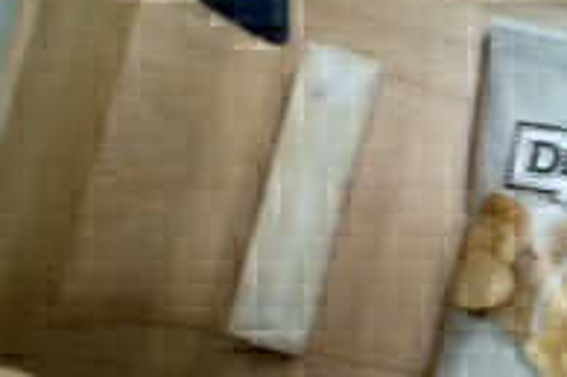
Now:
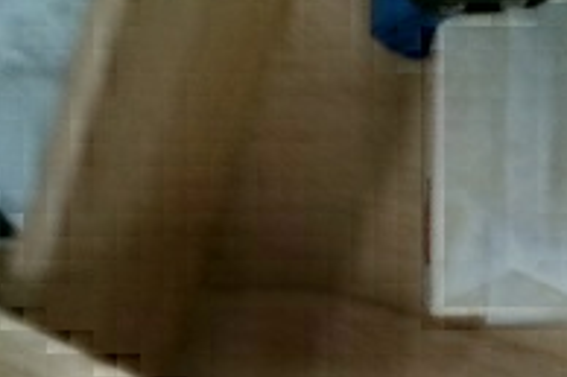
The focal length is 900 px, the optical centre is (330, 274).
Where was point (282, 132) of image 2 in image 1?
[98, 219]
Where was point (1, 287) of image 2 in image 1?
out of view
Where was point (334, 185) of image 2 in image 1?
[138, 252]
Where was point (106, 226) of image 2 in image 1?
out of view
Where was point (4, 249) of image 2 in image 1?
out of view
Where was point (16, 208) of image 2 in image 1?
out of view
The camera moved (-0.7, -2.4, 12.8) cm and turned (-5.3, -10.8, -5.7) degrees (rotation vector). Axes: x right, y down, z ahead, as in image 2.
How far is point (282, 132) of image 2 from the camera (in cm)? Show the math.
Same point in image 1: (98, 219)
Lens distortion: small
Without the rotation = (98, 219) rotated by (5.3, 10.8, 5.7) degrees = (281, 123)
Parallax in y = 123 - 132 = -9 px, too small to triangulate
Depth ≈ 26.2 cm
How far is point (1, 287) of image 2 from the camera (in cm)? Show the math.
Same point in image 1: out of view, so can't triangulate
Depth ≈ 19.9 cm
